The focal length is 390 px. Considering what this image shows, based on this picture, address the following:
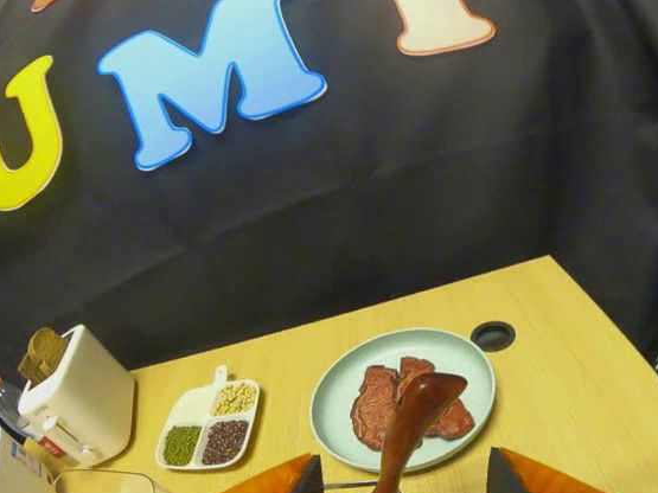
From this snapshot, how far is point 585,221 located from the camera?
0.533m

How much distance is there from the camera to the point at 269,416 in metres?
0.422

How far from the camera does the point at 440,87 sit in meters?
0.531

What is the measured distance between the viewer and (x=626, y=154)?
0.460 metres

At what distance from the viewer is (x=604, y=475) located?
7.76 inches

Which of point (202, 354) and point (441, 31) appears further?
point (202, 354)

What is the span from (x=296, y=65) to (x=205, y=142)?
7.92 inches

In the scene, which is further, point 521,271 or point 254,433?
point 521,271

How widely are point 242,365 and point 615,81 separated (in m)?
0.789

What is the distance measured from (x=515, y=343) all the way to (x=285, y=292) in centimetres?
41.3

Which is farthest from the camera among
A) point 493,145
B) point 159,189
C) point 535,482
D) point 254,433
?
point 159,189

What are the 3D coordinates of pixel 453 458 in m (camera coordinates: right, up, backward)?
(0.107, -0.217, -0.282)

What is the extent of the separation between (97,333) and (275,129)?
59.8 cm

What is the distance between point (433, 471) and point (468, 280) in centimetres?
34.9

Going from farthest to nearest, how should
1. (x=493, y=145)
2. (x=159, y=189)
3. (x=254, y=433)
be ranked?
(x=159, y=189)
(x=493, y=145)
(x=254, y=433)

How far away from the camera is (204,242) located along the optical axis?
651mm

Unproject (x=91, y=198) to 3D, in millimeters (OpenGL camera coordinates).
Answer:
(-450, 119, -613)

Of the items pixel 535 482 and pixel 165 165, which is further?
pixel 165 165

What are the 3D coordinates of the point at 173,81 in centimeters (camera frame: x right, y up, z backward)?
(-27.4, 32.3, -55.3)

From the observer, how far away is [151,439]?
45.3 cm

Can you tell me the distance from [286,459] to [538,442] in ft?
0.860

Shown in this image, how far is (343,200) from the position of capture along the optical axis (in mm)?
616

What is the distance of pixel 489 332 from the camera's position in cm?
42.7
